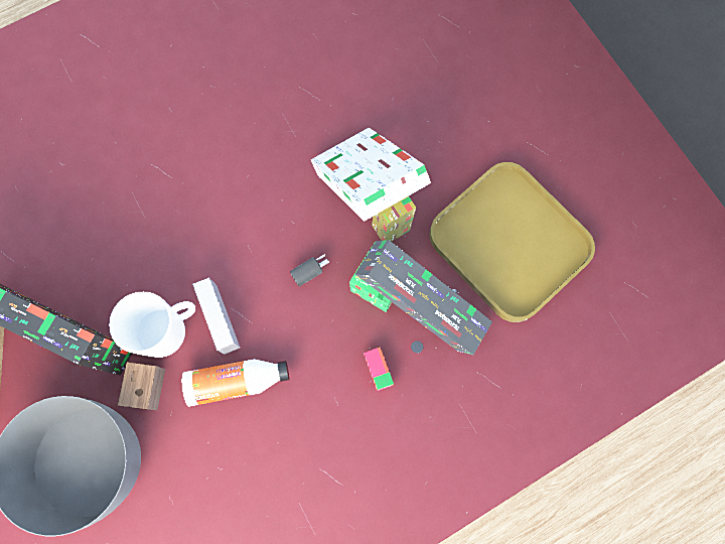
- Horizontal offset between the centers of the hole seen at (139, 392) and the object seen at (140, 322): 9.7 cm
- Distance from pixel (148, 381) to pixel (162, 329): 9.7 cm
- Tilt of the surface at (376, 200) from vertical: 44 deg
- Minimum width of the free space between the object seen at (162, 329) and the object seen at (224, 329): 0.9 cm
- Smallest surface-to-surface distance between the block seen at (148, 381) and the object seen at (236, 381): 3.8 cm
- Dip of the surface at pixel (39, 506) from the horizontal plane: 79 deg
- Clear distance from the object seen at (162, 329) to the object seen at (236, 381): 4.0 cm
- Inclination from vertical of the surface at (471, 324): 62 deg
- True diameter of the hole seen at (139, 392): 1.2 cm
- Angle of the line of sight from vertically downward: 14 deg
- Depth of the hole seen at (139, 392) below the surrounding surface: 0.7 cm
